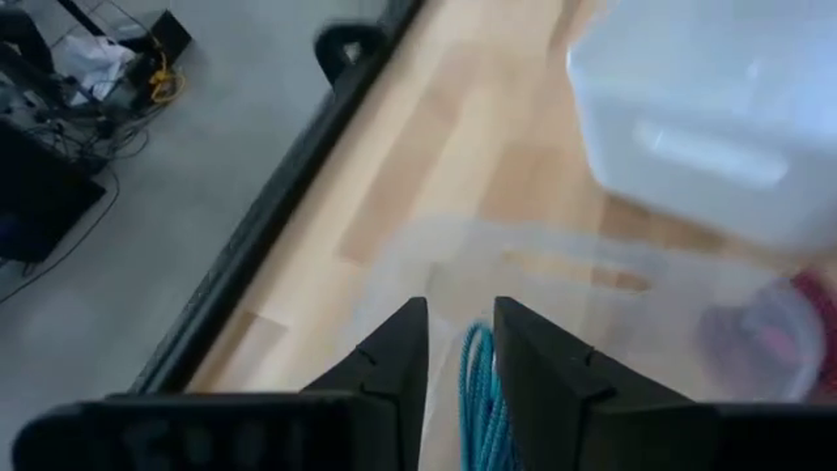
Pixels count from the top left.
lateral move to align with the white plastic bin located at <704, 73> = right by 169 mm
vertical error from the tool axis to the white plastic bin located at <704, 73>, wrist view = up by 64 mm
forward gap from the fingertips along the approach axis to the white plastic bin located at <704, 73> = 191 mm
